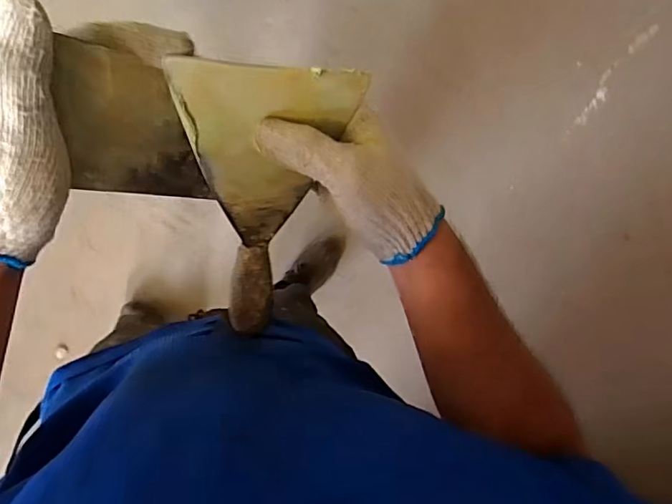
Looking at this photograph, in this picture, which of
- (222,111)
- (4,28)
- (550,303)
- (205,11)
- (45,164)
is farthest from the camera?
(550,303)

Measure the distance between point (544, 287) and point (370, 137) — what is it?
1.291m

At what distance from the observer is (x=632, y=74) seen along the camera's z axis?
1484 mm

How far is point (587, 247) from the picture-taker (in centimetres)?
135.8

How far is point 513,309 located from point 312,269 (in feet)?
2.051

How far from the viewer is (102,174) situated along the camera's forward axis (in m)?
0.273

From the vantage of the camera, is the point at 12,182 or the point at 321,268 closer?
the point at 12,182

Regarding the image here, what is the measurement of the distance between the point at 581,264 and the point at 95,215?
4.266ft

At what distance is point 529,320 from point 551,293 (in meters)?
0.111

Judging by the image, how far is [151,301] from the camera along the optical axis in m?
1.381

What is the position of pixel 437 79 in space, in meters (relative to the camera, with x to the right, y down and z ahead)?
(0.279, -0.476, 1.408)

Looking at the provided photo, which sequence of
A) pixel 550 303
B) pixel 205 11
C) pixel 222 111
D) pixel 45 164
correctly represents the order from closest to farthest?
pixel 45 164, pixel 222 111, pixel 205 11, pixel 550 303

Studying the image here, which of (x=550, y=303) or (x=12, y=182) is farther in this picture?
(x=550, y=303)

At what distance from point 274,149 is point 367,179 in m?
0.056

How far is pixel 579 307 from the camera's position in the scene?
1.429 m

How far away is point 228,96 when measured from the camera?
11.02 inches

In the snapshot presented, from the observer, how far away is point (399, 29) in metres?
1.374

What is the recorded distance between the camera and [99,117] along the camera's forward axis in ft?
0.859

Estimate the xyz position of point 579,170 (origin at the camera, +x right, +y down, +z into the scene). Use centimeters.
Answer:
(64.3, -21.7, 135.4)

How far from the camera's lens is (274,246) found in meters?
1.420

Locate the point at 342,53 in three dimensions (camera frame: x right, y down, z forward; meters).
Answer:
(0.016, -0.532, 1.371)

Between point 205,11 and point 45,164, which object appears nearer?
point 45,164

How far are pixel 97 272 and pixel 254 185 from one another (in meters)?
1.196
